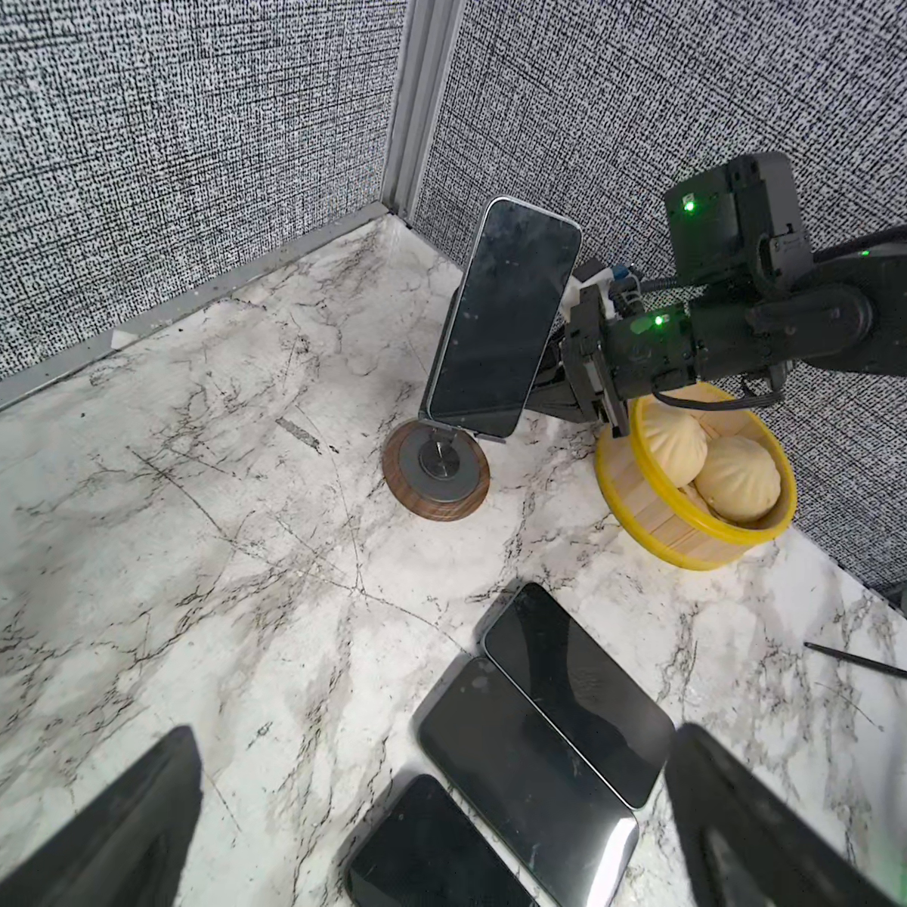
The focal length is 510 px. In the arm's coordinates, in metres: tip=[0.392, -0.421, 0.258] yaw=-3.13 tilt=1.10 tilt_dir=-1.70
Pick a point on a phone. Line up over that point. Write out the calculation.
Phone: pixel (505, 314)
Where the gripper would land: (312, 821)
Offset right in the picture ≈ 0.083 m
Offset up in the picture ≈ 0.263 m
Picture right, in the arm's axes = (cos(yaw), sin(yaw)) = (cos(-3.13), sin(-3.13)) = (-1.000, -0.012)
Picture up, in the arm's axes = (-sin(yaw), cos(yaw)) = (0.012, -1.000)
Move = offset right × picture right + offset up × picture up = 0.083 × (-1.000, -0.012) + 0.263 × (0.012, -1.000) = (-0.080, -0.264) m
Target = tip + move = (0.392, -0.421) + (-0.080, -0.264) = (0.312, -0.685) m
Length of the move = √((-0.080)² + (-0.264)²) = 0.276 m
Lined up already (within 0.02 m)? 0.276 ≥ 0.02, so no
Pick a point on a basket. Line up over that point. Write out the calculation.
Basket: pixel (650, 515)
Where the gripper would land: (312, 821)
Offset right in the picture ≈ 0.255 m
Offset up in the picture ≈ 0.204 m
Picture right, in the arm's axes = (cos(yaw), sin(yaw)) = (cos(-3.13), sin(-3.13)) = (-1.000, -0.012)
Picture up, in the arm's axes = (-sin(yaw), cos(yaw)) = (0.012, -1.000)
Move = offset right × picture right + offset up × picture up = 0.255 × (-1.000, -0.012) + 0.204 × (0.012, -1.000) = (-0.253, -0.207) m
Target = tip + move = (0.392, -0.421) + (-0.253, -0.207) = (0.139, -0.628) m
Length of the move = √((-0.253)² + (-0.207)²) = 0.327 m
Lined up already (within 0.02 m)? 0.327 ≥ 0.02, so no
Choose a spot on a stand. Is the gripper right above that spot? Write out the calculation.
Stand: pixel (438, 470)
Where the gripper would land: (312, 821)
Offset right in the picture ≈ 0.073 m
Offset up in the picture ≈ 0.227 m
Picture right, in the arm's axes = (cos(yaw), sin(yaw)) = (cos(-3.13), sin(-3.13)) = (-1.000, -0.012)
Picture up, in the arm's axes = (-sin(yaw), cos(yaw)) = (0.012, -1.000)
Move = offset right × picture right + offset up × picture up = 0.073 × (-1.000, -0.012) + 0.227 × (0.012, -1.000) = (-0.070, -0.228) m
Target = tip + move = (0.392, -0.421) + (-0.070, -0.228) = (0.322, -0.649) m
Length of the move = √((-0.070)² + (-0.228)²) = 0.239 m
Lined up (within 0.02 m)? 0.239 ≥ 0.02, so no
